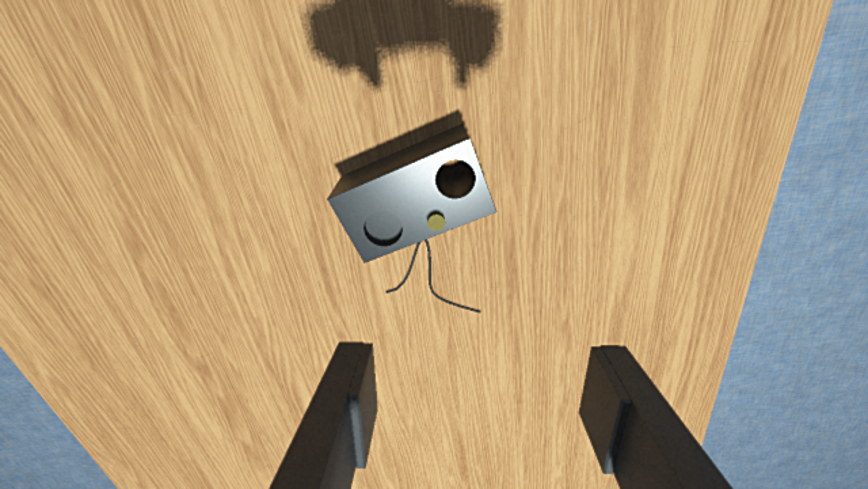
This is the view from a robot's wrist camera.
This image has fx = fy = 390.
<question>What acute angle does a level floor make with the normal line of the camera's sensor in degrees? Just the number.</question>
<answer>63</answer>
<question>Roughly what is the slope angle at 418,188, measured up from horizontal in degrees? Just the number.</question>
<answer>0</answer>
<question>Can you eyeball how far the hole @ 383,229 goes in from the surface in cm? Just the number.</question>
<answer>1</answer>
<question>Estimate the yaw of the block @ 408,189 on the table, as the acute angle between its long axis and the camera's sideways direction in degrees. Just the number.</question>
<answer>23</answer>
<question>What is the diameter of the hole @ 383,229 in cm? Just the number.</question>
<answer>3</answer>
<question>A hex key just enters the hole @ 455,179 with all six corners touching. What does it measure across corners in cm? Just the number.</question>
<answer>3</answer>
